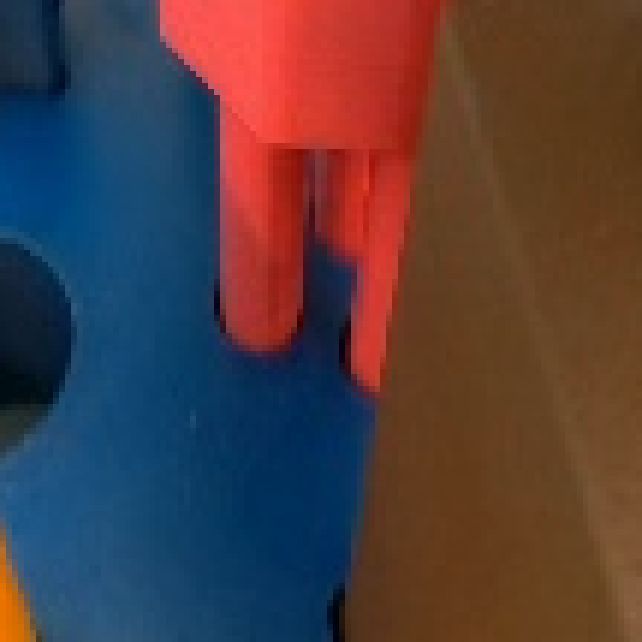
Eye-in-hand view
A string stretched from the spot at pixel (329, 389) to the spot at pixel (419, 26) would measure 65 mm.
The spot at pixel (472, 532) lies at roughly 83 mm from the camera.
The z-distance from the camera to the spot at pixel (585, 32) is 79 mm.
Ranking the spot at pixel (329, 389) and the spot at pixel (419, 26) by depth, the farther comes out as the spot at pixel (329, 389).
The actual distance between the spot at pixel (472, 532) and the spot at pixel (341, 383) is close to 98 mm.
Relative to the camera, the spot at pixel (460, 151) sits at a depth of 77 mm.
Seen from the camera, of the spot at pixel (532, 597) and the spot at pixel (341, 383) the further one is the spot at pixel (341, 383).
